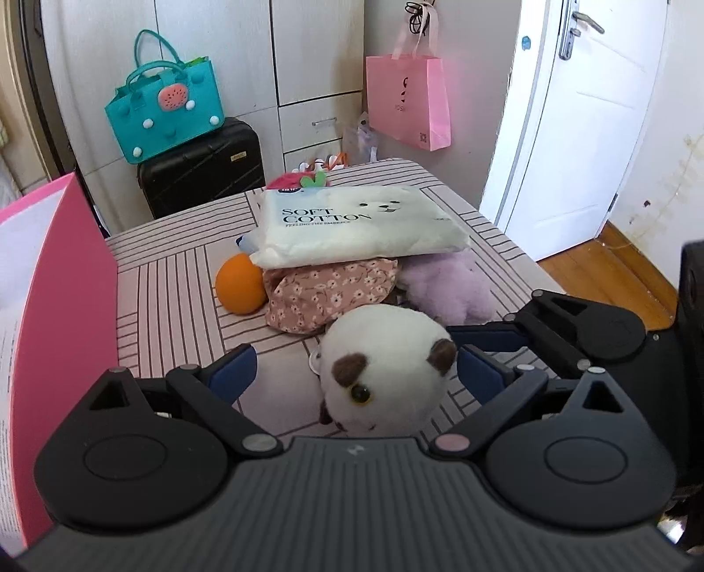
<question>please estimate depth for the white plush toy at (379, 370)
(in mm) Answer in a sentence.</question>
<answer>The distance between the camera and the white plush toy at (379, 370) comes out to 132 mm.</answer>
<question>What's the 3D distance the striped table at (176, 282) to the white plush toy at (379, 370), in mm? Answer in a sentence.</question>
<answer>A straight line from the striped table at (176, 282) to the white plush toy at (379, 370) would be 210 mm long.</answer>
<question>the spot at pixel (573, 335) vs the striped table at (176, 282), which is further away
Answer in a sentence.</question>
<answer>Checking the spot at pixel (573, 335) against the striped table at (176, 282), the farther from the camera turns out to be the striped table at (176, 282).</answer>
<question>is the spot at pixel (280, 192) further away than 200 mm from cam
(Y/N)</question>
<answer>Y</answer>
